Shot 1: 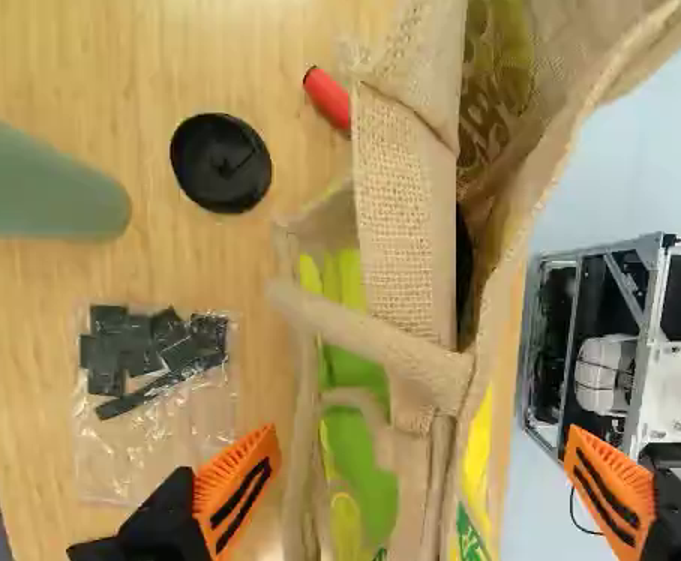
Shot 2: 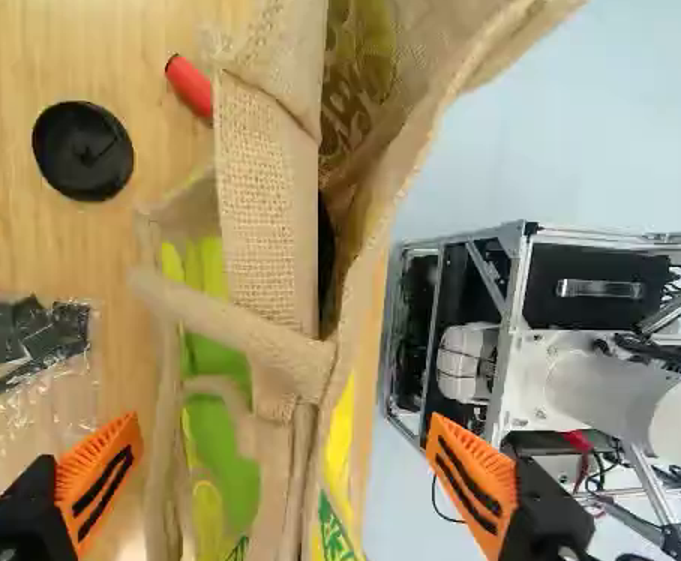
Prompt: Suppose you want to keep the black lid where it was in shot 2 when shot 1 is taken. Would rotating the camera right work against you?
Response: no

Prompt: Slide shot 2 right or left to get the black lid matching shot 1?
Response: right

